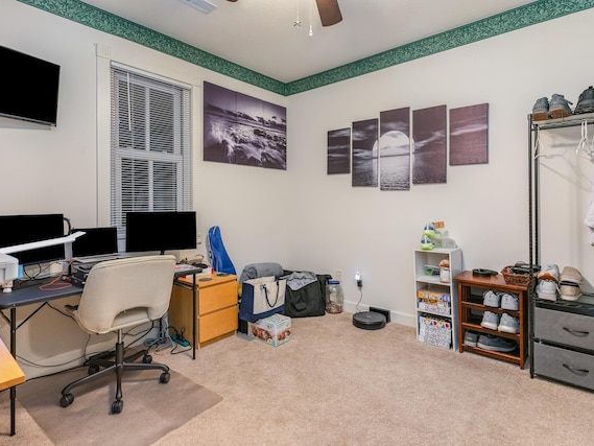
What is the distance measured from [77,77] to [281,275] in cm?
270

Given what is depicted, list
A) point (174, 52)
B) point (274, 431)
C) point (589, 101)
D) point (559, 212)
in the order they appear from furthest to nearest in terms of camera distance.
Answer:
point (174, 52)
point (559, 212)
point (589, 101)
point (274, 431)

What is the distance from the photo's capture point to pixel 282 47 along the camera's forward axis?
11.2ft

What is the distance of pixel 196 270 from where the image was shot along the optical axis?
2762mm

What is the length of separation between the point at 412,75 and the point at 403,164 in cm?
87

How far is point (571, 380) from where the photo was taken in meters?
2.25

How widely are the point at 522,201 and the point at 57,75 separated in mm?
3705

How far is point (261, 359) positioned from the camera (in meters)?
2.75

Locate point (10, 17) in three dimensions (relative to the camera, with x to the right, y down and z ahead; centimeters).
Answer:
(-195, -140, 234)

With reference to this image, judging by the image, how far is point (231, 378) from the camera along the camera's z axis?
2.45 metres

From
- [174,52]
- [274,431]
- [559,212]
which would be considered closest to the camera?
[274,431]

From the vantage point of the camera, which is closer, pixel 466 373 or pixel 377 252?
pixel 466 373

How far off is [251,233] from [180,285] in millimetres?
1179

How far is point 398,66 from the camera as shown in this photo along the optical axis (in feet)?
11.4

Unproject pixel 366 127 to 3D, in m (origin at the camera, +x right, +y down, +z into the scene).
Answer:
(0.76, -1.03, 3.73)

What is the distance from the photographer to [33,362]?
2.46 m

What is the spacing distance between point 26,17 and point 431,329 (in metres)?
3.92

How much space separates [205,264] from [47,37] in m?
2.12

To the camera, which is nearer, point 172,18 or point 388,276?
point 172,18

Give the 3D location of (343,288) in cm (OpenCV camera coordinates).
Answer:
(54, 76, 400)

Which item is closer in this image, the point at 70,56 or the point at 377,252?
the point at 70,56

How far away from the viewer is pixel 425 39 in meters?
3.28

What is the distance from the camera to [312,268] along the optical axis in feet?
14.0
